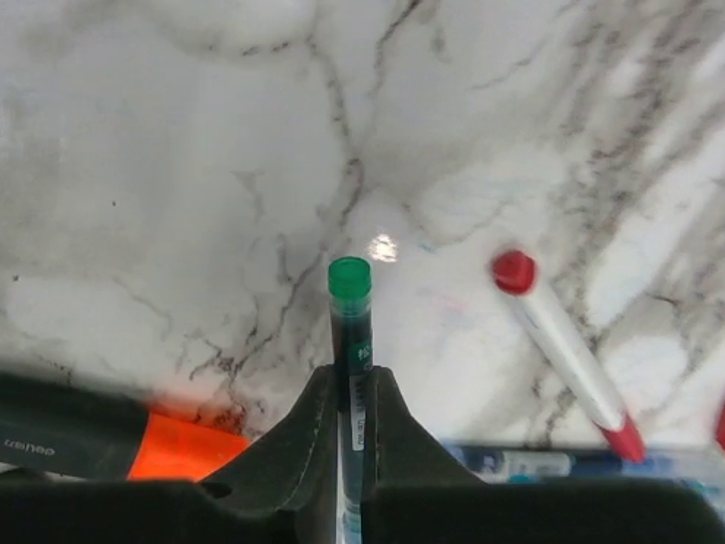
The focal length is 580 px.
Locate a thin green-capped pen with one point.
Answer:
[350, 332]

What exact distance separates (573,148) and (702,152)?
0.134 ft

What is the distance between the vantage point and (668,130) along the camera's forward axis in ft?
0.50

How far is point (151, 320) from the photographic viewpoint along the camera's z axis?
0.509 ft

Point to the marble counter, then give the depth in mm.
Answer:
(171, 170), 134 mm

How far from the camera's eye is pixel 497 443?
0.22 meters

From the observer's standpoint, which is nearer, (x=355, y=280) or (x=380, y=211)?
(x=355, y=280)

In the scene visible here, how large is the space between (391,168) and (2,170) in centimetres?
8.7

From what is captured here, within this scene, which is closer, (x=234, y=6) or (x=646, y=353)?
(x=234, y=6)

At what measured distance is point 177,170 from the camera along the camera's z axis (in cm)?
13.4

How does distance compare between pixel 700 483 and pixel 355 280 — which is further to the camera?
pixel 700 483

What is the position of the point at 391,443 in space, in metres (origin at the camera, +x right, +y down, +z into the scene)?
(0.005, 0.028, 0.092)

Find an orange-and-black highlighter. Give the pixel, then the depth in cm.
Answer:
(53, 421), 15.3 cm

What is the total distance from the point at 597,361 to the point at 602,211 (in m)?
0.06

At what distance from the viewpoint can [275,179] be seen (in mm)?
140

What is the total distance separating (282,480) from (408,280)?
3.68 inches

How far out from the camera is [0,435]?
15.0cm

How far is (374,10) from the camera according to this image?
0.404ft

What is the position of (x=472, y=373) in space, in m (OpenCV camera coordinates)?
(0.037, 0.034, 0.191)

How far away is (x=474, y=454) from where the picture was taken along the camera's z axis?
21.0 centimetres

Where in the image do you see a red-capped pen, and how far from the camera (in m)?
(566,360), 0.183 m
